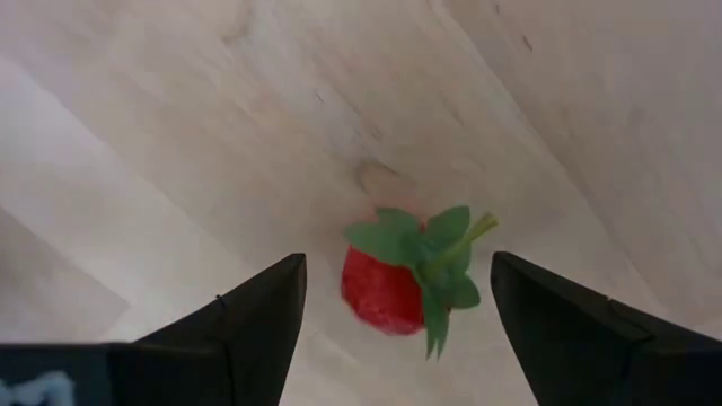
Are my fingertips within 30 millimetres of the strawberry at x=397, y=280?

Yes.

